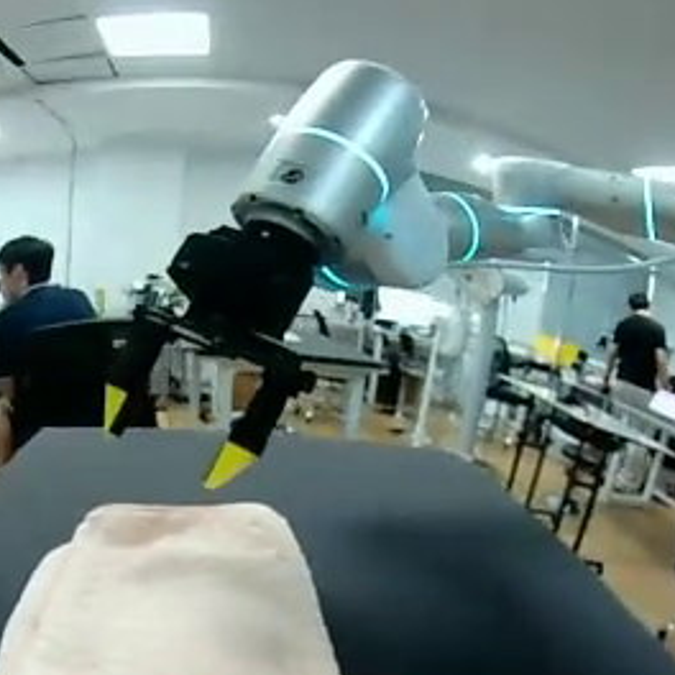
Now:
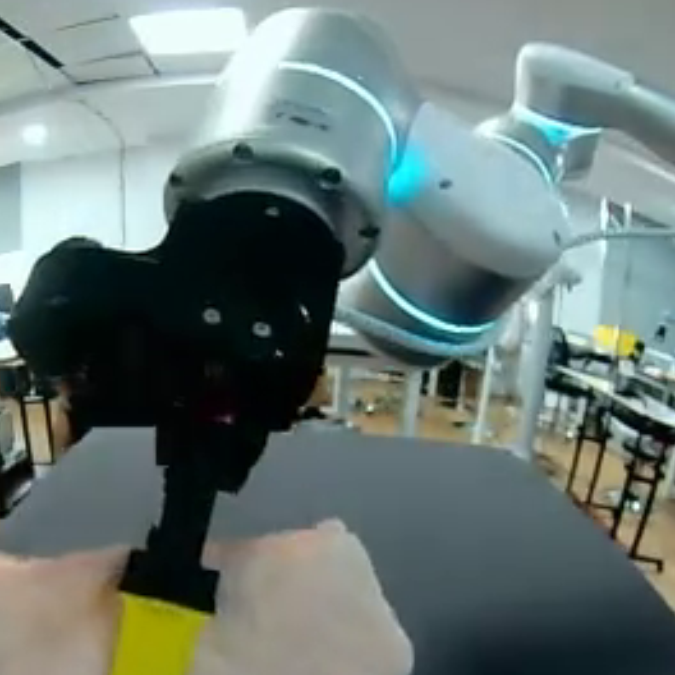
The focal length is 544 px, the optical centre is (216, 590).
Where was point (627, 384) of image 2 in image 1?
[569, 392]
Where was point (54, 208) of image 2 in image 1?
[3, 208]
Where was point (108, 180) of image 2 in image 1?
[58, 182]
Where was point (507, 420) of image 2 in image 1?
[447, 427]
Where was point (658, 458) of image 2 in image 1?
[598, 465]
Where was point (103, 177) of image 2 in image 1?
[53, 179]
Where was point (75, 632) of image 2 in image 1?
moved
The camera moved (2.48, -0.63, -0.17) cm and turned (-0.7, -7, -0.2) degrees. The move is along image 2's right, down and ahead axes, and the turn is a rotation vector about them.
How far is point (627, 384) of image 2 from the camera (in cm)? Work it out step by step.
Match in image 1: (569, 392)
Lens distortion: too large to triangulate
Depth by eye ≈ 162.6 cm
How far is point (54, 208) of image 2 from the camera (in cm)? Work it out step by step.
Match in image 1: (3, 208)
Lens distortion: too large to triangulate
Depth by eye ≈ 350.7 cm
